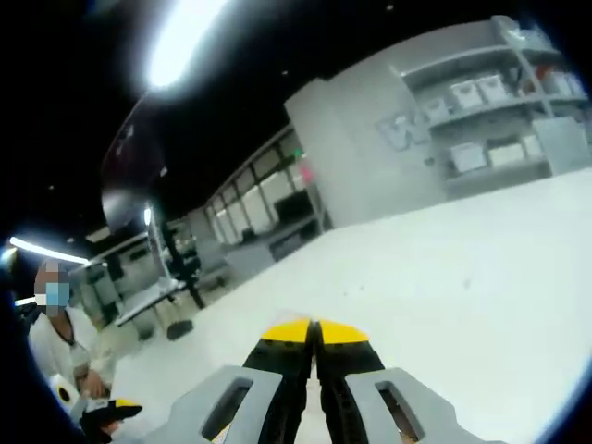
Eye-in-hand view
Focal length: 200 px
* **farther item, the spot at [173, 331] vs the spot at [363, 174]:** spot at [363, 174]
* **the spot at [363, 174]–the spot at [215, 336] distance (metres):** 3.1
* **depth reading for the spot at [318, 106] (metres):** 3.0
